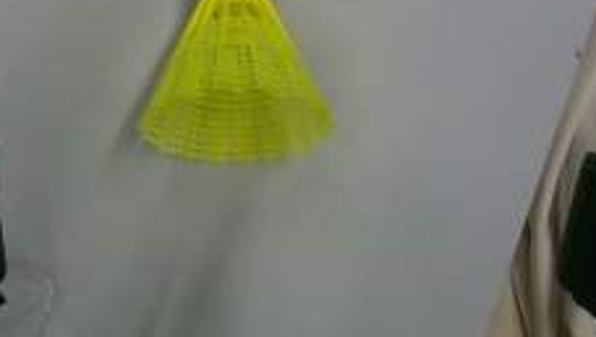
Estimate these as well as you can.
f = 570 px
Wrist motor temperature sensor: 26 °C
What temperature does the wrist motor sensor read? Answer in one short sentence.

The wrist motor sensor reads 26 °C.

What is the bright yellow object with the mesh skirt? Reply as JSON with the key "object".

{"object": "shuttlecock"}

Along the viewing direction, how far away is the surface at (385, 272)? Roughly is fine.

about 225mm

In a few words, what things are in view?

A yellow shuttlecock, a pale grey surface, beige material and dark gripper parts

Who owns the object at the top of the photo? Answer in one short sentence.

I can't tell from the photo who owns it.

